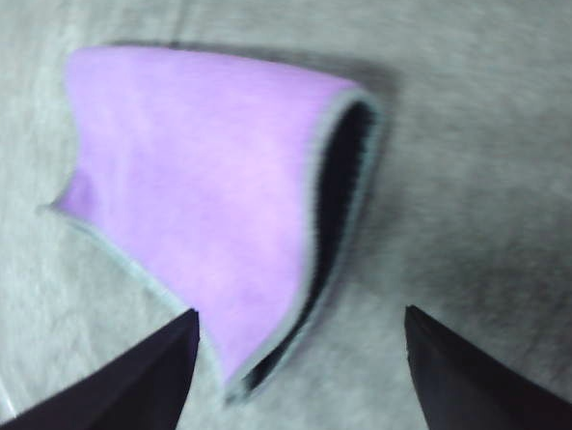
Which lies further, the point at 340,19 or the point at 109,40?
the point at 109,40

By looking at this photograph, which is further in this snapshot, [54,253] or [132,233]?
[54,253]

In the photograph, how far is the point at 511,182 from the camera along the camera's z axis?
114 millimetres

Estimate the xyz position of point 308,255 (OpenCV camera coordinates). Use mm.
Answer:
(7, 14, 145)

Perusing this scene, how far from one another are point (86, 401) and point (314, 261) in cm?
8.7

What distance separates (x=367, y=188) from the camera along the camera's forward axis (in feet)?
0.480

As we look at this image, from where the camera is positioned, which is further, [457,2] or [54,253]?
[54,253]

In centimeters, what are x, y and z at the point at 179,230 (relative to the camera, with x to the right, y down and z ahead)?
(-5.0, 0.7, 20.9)

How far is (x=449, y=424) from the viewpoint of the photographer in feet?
0.307

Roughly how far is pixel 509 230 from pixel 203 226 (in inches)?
4.93

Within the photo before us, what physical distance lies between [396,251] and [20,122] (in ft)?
1.458

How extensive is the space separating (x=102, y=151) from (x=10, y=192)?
0.272 meters

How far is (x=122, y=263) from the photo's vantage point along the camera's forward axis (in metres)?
0.276

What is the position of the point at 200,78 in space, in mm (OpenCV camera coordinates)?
(-35, -55, 179)

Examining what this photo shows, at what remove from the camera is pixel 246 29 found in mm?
195

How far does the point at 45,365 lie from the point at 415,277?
36.0 cm

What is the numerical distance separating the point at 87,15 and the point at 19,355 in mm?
322

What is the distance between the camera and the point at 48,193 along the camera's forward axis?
14.99 inches

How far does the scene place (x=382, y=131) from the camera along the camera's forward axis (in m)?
0.143

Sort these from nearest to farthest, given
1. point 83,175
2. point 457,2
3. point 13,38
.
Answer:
1. point 457,2
2. point 83,175
3. point 13,38

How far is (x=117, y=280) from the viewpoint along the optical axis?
0.282 m

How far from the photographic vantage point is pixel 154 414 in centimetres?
9.5

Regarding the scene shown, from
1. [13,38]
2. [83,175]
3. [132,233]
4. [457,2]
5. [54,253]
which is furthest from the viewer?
[13,38]
